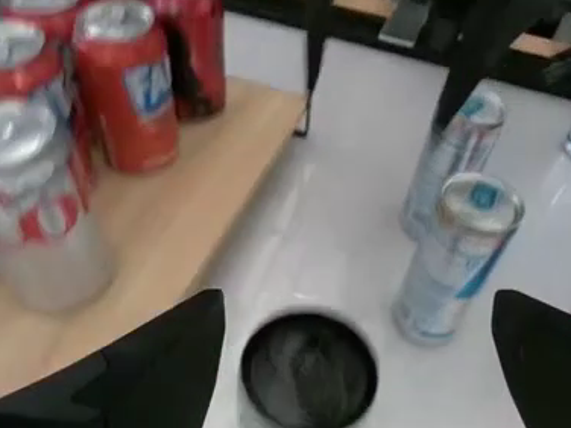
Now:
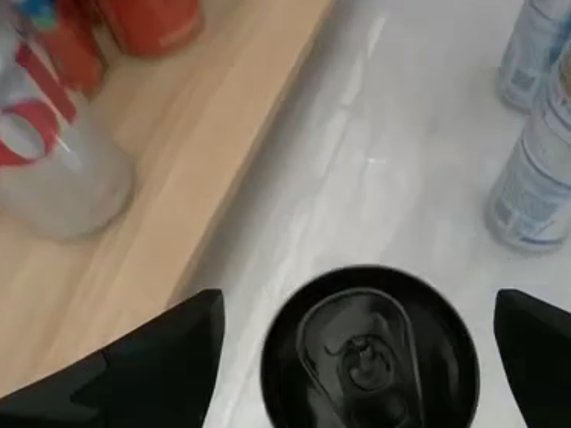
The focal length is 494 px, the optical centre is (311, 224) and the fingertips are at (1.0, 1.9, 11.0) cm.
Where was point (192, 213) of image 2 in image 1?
[161, 295]
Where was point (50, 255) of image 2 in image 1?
[34, 324]
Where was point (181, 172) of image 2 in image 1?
[154, 263]
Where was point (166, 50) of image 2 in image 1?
[147, 170]
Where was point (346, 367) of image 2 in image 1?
[297, 364]
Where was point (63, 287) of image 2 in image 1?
[42, 352]
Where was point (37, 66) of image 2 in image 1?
[75, 171]
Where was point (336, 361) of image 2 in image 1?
[290, 361]
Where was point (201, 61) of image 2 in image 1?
[173, 181]
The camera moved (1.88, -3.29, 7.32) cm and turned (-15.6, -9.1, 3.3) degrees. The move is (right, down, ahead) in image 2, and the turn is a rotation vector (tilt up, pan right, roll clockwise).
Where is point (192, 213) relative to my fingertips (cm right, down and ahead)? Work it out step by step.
In image 1: (161, 295)
Lens distortion: small
With the camera's turn undone = (161, 295) rotated by (15.6, 9.1, -3.3) degrees = (244, 165)
Parallax in x = 244 - 192 = 52 px
Pixels from centre = 244 - 311 = -67 px
Depth = (focal length * move right - pixels from centre * move ahead) / parallax = (494 * 1.88 - (-67) * 7.32) / 52 = (928.72 - (-490.44)) / 52 = 1419.16 / 52 = 27.3 cm
Right of the camera = (x - centre x) * depth / focal length = (192 - 311) * 27.3 / 494 = -6.6 cm
Down from the camera = (y - centre y) * depth / focal length = (213 - 224) * 27.3 / 494 = -0.6 cm
From the fingertips = (right, down, depth) - fingertips = (-6.6, -0.6, 27.3) - (1.0, 1.9, 11.0) = (-7.6, -2.5, 16.3) cm
Between the fingers? no
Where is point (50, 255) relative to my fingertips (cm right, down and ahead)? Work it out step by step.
In image 1: (34, 324)
Lens distortion: small
With the camera's turn undone = (34, 324) rotated by (15.6, 9.1, -3.3) degrees = (136, 198)
Parallax in x = 136 - 50 = 86 px
Pixels from centre = 136 - 311 = -175 px
Depth = (focal length * move right - pixels from centre * move ahead) / parallax = (494 * 1.88 - (-175) * 7.32) / 86 = (928.72 - (-1281)) / 86 = 2209.72 / 86 = 25.7 cm
Right of the camera = (x - centre x) * depth / focal length = (50 - 311) * 25.7 / 494 = -13.6 cm
Down from the camera = (y - centre y) * depth / focal length = (255 - 224) * 25.7 / 494 = 1.6 cm
From the fingertips = (right, down, depth) - fingertips = (-13.6, 1.6, 25.7) - (1.0, 1.9, 11.0) = (-14.6, -0.3, 14.7) cm
Between the fingers? no
